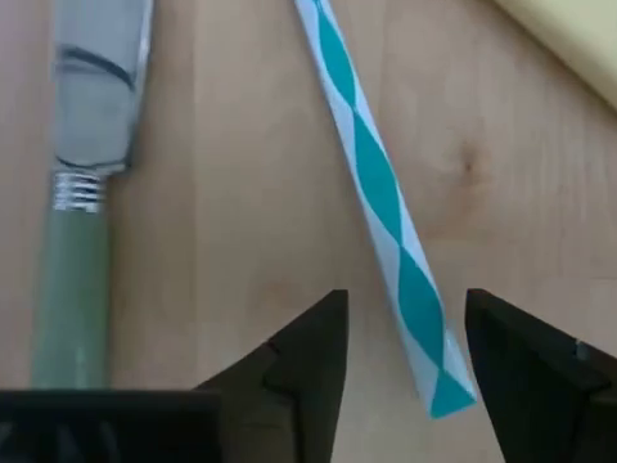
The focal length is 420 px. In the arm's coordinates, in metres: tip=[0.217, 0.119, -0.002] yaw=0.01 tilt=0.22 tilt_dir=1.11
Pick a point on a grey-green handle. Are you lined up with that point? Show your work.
Grey-green handle: at (71, 319)
Going straight down, the gripper lands at: (405, 304)
Offset right in the picture ~ -0.080 m
Offset up in the picture ~ 0.000 m
Picture right, in the arm's axes = (cos(yaw), sin(yaw)) = (cos(0.01), sin(0.01)) = (1.000, 0.010)
Picture up, in the arm's axes = (-sin(yaw), cos(yaw)) = (-0.010, 1.000)
Move = offset right * picture right + offset up * picture up = -0.080 * (1.000, 0.010) + 0.000 * (-0.010, 1.000) = (-0.080, -0.001) m
Goal = tip + move = (0.217, 0.119) + (-0.080, -0.001) = (0.137, 0.118) m
Length of the move = sqrt((-0.080)**2 + (-0.001)**2) = 0.080 m
Lined up (within 0.02 m)? 0.080 >= 0.02, so no
